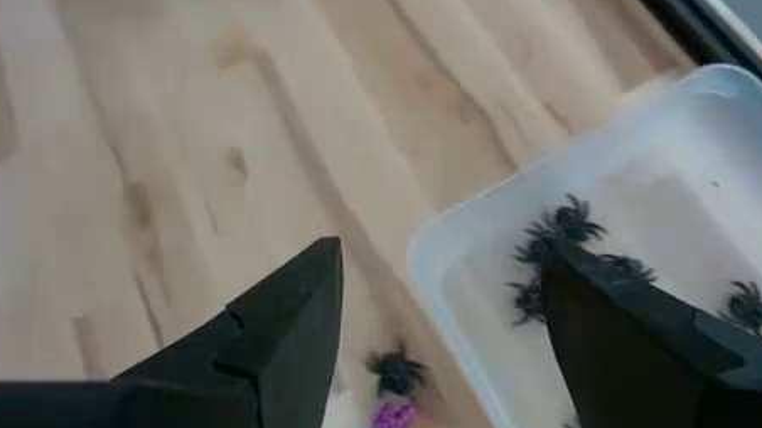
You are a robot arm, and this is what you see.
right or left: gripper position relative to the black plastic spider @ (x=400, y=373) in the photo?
Right
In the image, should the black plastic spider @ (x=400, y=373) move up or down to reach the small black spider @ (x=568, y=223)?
Up
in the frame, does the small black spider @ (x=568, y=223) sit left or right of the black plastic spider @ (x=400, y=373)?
Right
